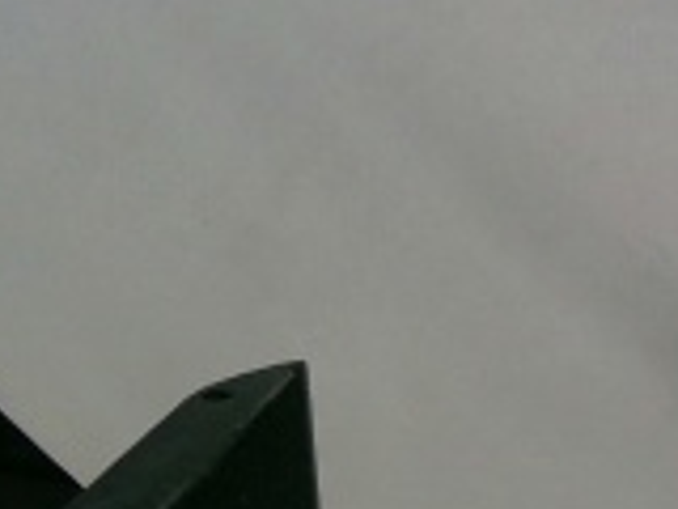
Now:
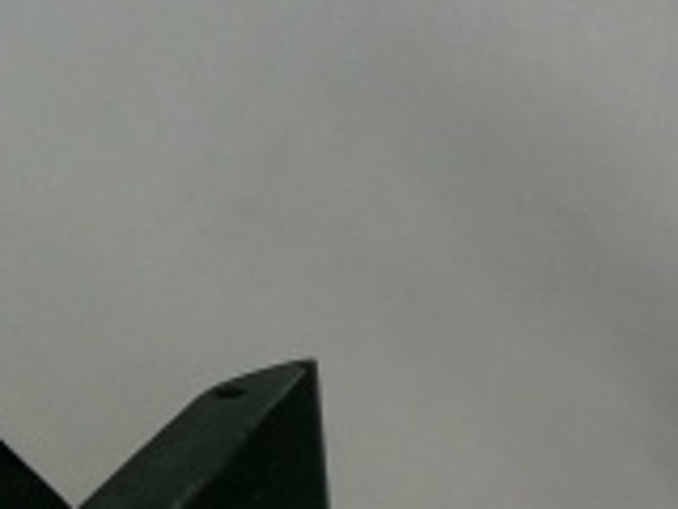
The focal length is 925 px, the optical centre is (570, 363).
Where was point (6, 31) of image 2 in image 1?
[36, 72]
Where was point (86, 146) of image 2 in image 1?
[109, 174]
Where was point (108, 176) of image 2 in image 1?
[128, 200]
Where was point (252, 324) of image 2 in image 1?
[259, 331]
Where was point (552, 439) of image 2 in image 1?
[528, 429]
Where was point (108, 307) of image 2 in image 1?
[128, 317]
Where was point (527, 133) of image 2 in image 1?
[503, 163]
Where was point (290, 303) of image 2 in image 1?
[294, 312]
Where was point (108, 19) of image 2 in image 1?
[129, 62]
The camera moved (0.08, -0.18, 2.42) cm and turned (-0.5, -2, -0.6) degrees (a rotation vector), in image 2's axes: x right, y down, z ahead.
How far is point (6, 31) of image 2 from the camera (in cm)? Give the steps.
In image 1: (36, 72)
Lens distortion: small
Corrected for the turn = (36, 72) rotated by (0.5, 2, 0.6) degrees = (80, 63)
Shift in x = 80 - 6 = 74 px
Pixels from centre = 80 - 570 = -490 px
Depth = (focal length · move right - pixels from centre · move ahead) / shift = (925 · 0.08 - (-490) · 2.42) / 74 = (74 - (-1185.8)) / 74 = 1259.8 / 74 = 17.0 cm
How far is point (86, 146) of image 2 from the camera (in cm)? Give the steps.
In image 1: (109, 174)
Lens distortion: small
Corrected for the turn = (109, 174) rotated by (0.5, 2, 0.6) degrees = (150, 164)
Shift in x = 150 - 86 = 64 px
Pixels from centre = 150 - 570 = -420 px
Depth = (focal length · move right - pixels from centre · move ahead) / shift = (925 · 0.08 - (-420) · 2.42) / 64 = (74 - (-1016.4)) / 64 = 1090.4 / 64 = 17.0 cm
